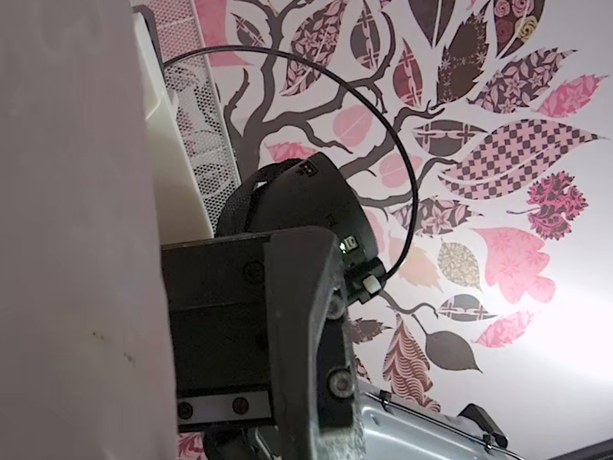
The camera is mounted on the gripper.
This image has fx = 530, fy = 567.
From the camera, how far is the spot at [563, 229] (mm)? It's roughly 863mm from the lens.
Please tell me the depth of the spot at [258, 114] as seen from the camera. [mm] Somewhere near 701mm.
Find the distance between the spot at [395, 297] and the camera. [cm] It's about 82.2cm away.
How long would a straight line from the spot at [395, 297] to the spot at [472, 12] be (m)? The distance is about 0.367m.
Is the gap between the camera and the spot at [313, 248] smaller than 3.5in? No.
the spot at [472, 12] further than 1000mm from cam No.
